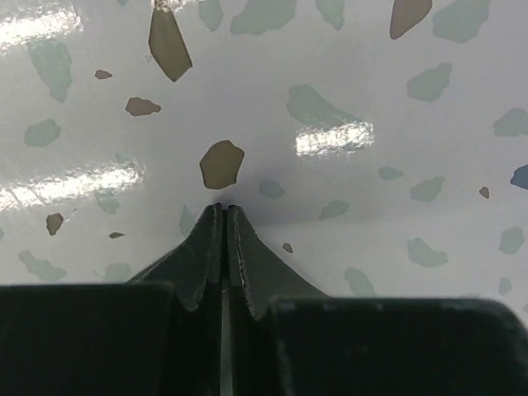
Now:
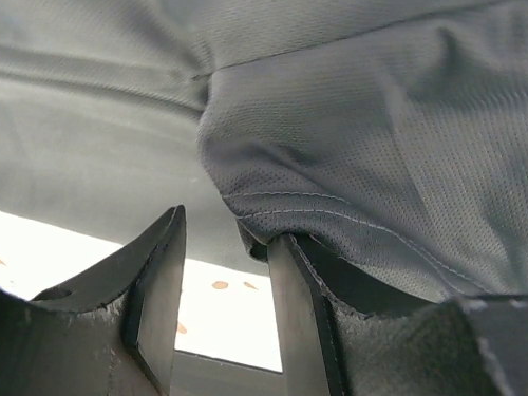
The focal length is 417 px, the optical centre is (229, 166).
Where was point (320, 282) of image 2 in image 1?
on the gripper
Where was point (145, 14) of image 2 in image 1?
out of view
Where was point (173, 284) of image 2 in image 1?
on the gripper
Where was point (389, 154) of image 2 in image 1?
out of view
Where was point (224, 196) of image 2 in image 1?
out of view
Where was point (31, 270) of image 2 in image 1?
out of view
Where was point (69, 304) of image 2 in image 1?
on the gripper
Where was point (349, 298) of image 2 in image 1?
on the gripper
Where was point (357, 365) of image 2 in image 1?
on the gripper
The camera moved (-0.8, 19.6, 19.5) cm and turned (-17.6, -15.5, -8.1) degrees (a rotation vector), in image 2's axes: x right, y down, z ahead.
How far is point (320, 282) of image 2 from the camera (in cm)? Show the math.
Match in image 1: it moves with the camera, so can't triangulate
Estimated depth ≈ 8.0 cm
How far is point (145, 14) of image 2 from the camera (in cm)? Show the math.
Match in image 1: out of view, so can't triangulate
Estimated depth ≈ 13.0 cm
